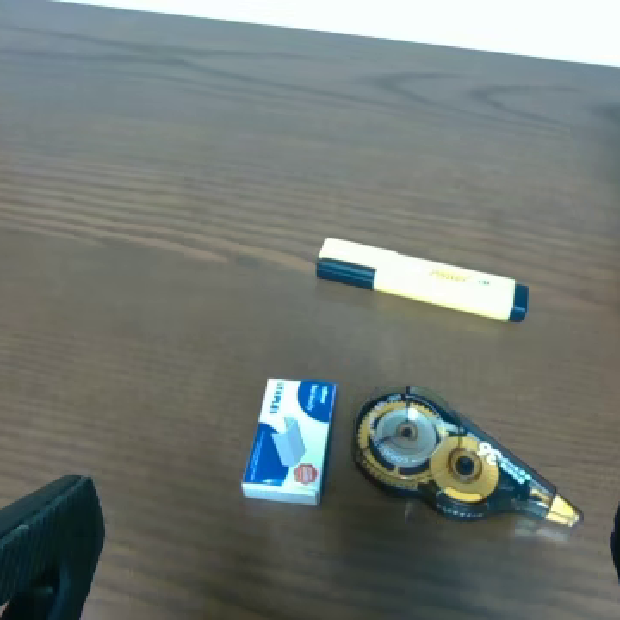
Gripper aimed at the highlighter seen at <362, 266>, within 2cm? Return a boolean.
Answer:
false
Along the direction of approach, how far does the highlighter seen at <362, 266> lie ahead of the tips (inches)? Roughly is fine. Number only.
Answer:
9
